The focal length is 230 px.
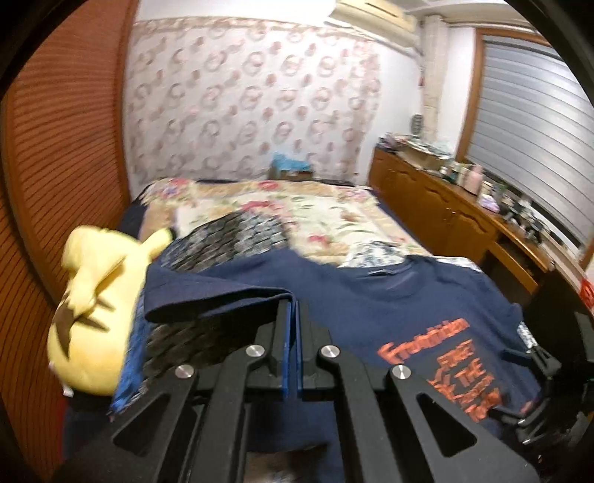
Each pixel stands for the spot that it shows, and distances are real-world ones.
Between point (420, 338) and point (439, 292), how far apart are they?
5.22 inches

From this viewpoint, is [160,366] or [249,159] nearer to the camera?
[160,366]

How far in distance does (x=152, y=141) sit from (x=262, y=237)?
1.91 meters

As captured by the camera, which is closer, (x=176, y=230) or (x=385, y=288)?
(x=385, y=288)

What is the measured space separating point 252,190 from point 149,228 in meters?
0.65

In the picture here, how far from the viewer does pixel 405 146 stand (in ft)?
5.49

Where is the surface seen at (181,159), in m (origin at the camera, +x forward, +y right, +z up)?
(1.700, -0.977, 0.755)

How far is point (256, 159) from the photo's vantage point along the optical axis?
190.4 cm

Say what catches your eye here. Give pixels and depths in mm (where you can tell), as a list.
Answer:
- yellow plush toy (96, 305)
- floral quilt (315, 216): 1145 mm
- patterned dark cloth (230, 237): 287 mm
- wooden cabinet (446, 219): 1370 mm

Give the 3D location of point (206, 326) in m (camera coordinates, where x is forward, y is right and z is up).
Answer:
(0.177, -0.075, -0.067)

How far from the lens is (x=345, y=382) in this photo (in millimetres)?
62

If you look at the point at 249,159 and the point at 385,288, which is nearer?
the point at 385,288

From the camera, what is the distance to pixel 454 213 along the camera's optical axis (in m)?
1.29

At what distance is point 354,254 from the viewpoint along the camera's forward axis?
0.82m

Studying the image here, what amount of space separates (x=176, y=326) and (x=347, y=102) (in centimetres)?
216.2

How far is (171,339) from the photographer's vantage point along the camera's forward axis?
168 millimetres

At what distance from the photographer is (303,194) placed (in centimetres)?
132.1

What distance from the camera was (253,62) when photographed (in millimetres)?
1373
